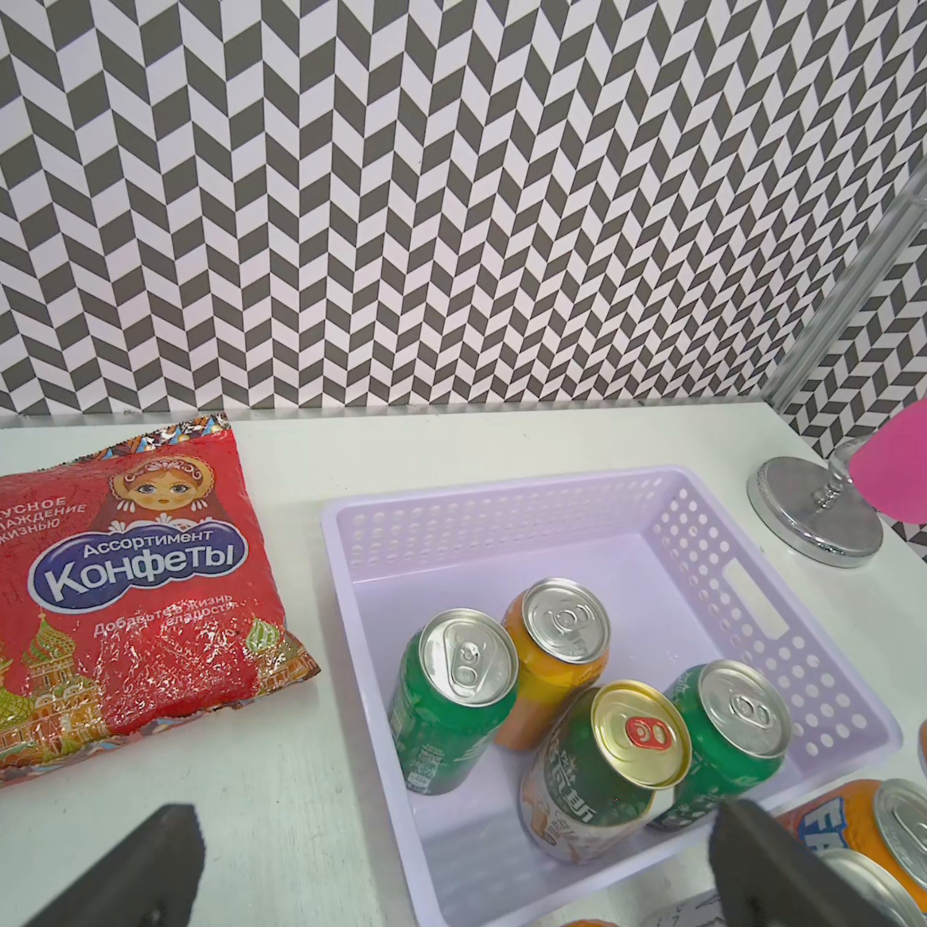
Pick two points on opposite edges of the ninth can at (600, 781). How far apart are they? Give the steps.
Actual size ≈ 11.6 cm
Opposite edges: (554, 857), (657, 690)
Size in pixels = √((657 - 554)² + (857 - 690)²) = 196 px
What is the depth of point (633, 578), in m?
0.512
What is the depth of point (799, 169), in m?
0.581
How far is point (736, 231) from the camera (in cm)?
60.8
